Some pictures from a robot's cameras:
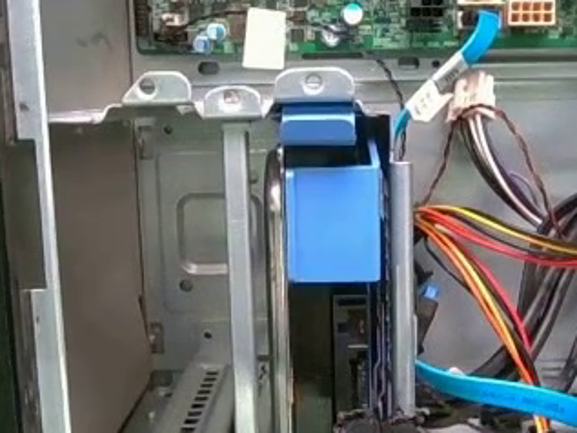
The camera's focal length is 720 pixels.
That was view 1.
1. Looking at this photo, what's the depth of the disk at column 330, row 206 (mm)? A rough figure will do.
about 162 millimeters
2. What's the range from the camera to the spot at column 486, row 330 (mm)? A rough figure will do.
about 322 millimeters
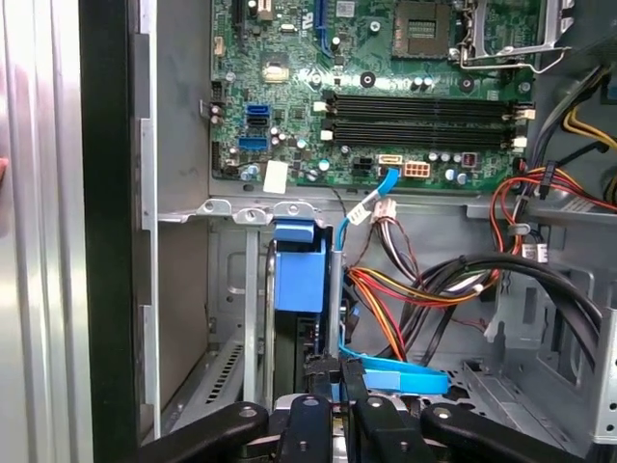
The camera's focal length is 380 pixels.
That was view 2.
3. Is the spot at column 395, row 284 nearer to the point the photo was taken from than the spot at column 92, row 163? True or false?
false
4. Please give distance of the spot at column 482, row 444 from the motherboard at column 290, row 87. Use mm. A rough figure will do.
about 268 millimeters
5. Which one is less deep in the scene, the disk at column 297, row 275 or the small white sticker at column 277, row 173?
the disk
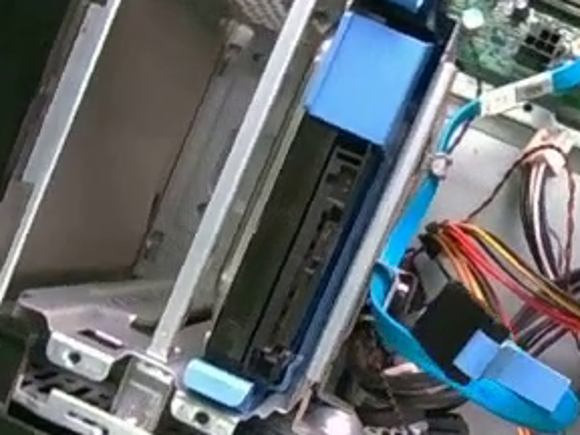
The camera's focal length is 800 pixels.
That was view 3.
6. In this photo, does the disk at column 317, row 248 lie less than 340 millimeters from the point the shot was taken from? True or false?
true
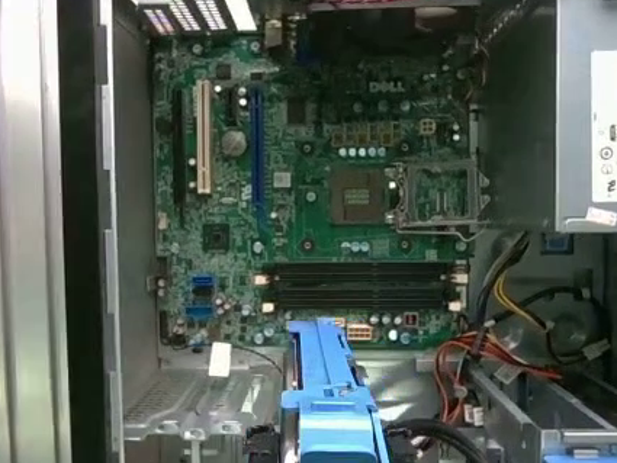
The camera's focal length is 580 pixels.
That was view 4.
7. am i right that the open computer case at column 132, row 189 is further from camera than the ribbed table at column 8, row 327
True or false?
false
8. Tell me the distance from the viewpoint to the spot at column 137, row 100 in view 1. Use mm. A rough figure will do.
about 159 millimeters
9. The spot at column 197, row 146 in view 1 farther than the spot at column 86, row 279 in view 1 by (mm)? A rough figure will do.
about 74 millimeters
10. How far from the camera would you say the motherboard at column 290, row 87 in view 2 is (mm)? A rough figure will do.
about 296 millimeters
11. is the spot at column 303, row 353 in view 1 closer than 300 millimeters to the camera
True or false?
true
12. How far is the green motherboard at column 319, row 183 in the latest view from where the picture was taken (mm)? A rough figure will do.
about 447 millimeters
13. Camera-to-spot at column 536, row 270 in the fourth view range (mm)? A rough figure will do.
about 455 millimeters
